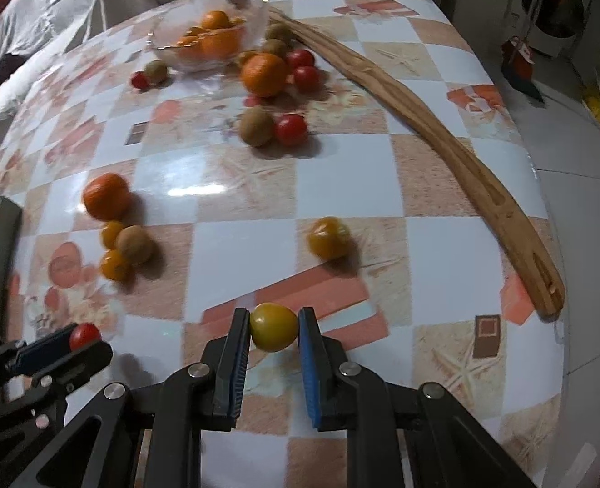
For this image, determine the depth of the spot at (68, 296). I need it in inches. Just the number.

6.5

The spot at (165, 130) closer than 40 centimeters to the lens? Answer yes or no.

Yes

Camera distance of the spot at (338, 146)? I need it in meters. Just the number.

0.180

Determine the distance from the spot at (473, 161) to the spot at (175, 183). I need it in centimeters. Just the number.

21.0

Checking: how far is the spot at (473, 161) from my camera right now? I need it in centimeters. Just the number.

15.5

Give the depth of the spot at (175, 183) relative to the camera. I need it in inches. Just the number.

7.3

